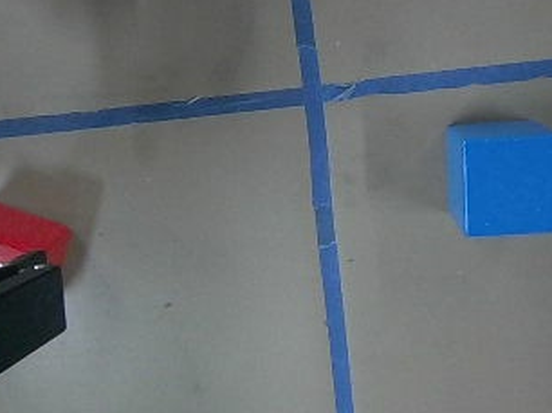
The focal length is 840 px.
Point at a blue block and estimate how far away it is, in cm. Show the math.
Position in the image: (504, 166)
Endpoints: (505, 121), (505, 235)
Apparent size = 235 - 121 = 114 px
Actual size ~ 6.0 cm
Depth = focal length * actual size / apparent size = 840 * 6.0 / 114 = 44.2 cm
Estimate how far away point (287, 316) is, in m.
0.474
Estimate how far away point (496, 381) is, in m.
0.480
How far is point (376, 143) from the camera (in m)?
0.456
